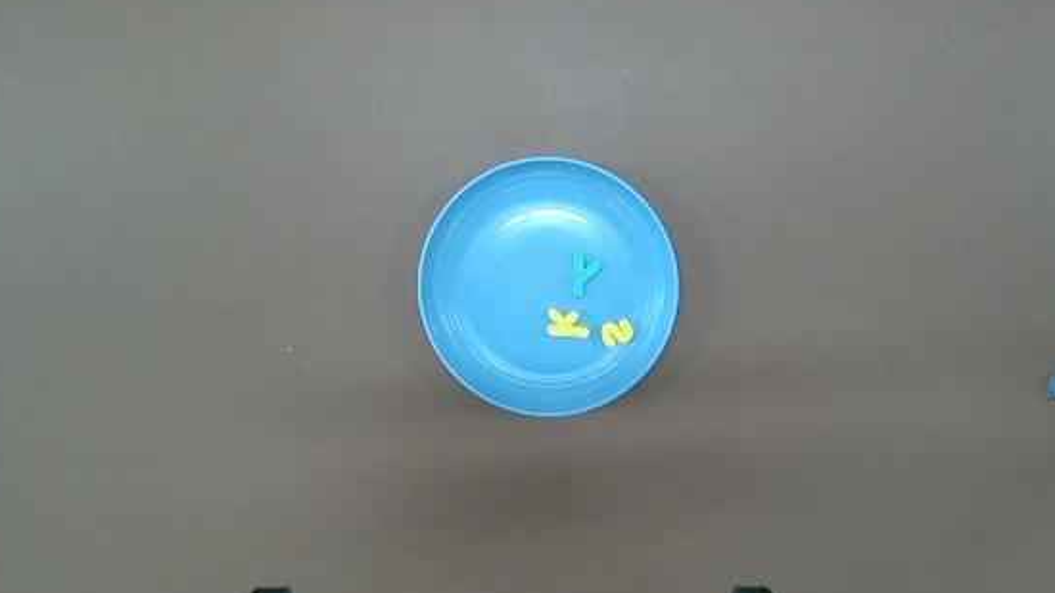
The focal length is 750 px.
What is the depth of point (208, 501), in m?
0.618
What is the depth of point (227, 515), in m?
0.620
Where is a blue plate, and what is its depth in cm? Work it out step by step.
Position in the image: (549, 281)
Endpoints: (419, 286), (678, 286)
Size in pixels = 678 − 419 = 259 px
True size ≈ 19.6 cm
Depth = focal length × true size / size in pixels = 750 × 19.6 / 259 = 56.8 cm
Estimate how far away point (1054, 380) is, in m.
0.594
